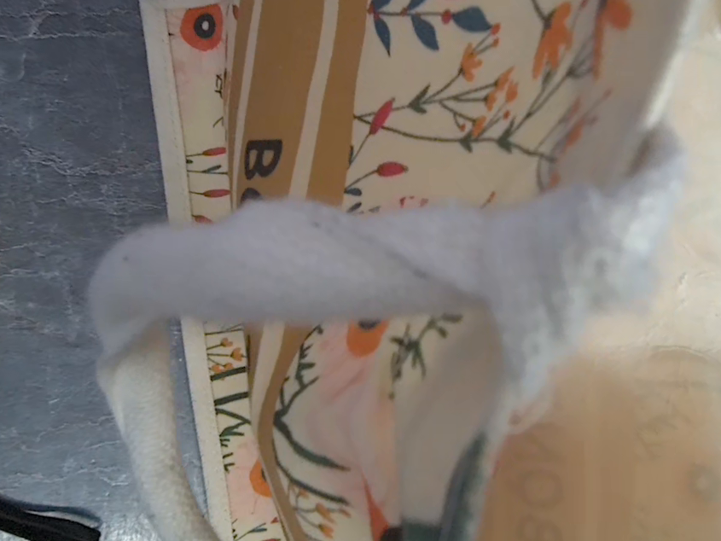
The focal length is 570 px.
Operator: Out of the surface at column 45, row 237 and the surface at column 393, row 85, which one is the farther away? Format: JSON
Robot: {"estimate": "surface at column 45, row 237"}
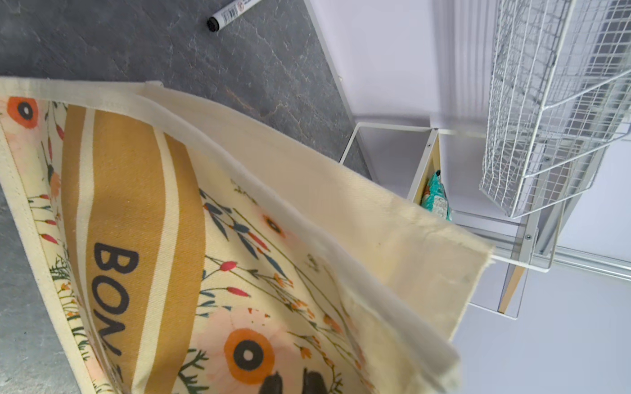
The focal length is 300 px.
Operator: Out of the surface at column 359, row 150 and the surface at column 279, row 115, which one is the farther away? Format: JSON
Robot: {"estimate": "surface at column 359, row 150"}
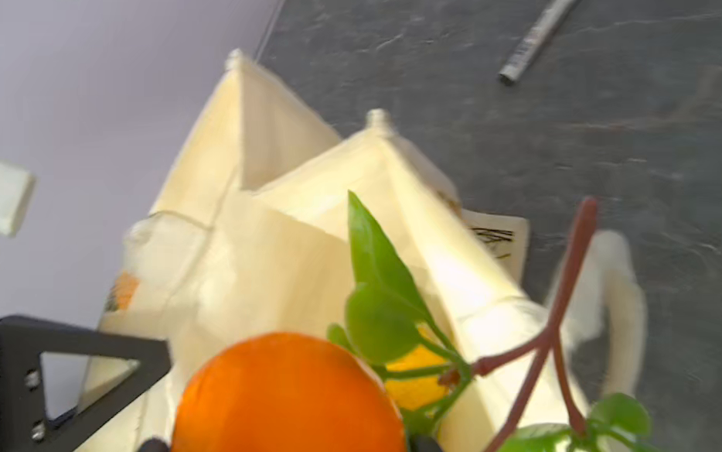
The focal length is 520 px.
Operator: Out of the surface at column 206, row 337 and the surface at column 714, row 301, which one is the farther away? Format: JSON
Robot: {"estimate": "surface at column 714, row 301"}
